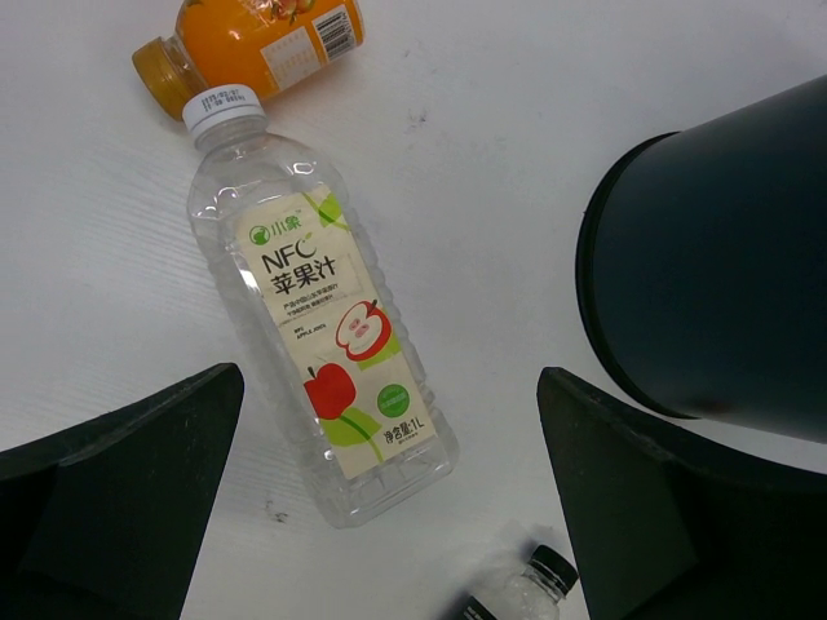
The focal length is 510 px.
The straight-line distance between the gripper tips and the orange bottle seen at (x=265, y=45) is 196mm.
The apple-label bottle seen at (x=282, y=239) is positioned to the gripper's left.
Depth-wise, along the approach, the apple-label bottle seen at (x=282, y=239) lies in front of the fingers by 94mm.
